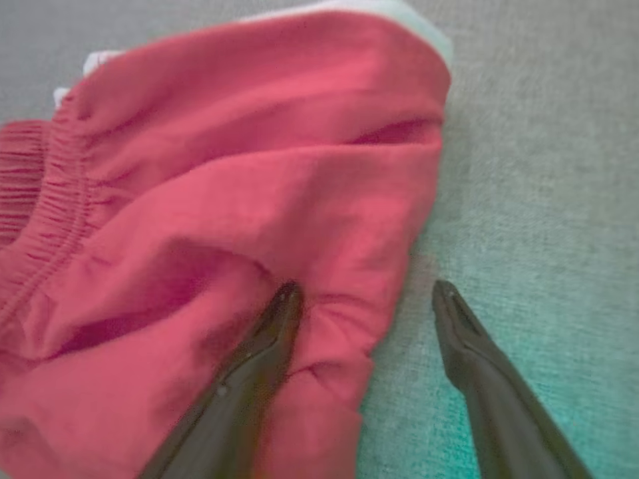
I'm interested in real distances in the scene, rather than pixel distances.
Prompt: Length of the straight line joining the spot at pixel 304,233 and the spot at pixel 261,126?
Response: 3 cm.

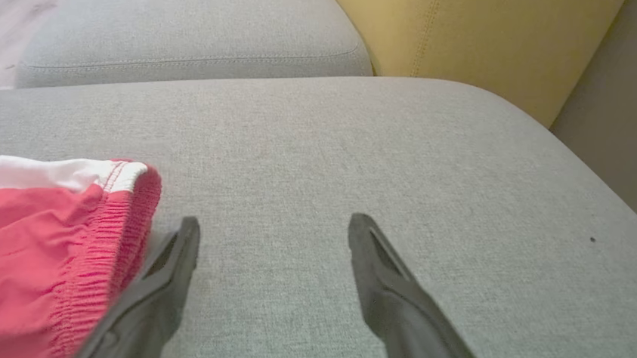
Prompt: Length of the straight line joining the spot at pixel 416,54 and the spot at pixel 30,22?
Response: 171 cm.

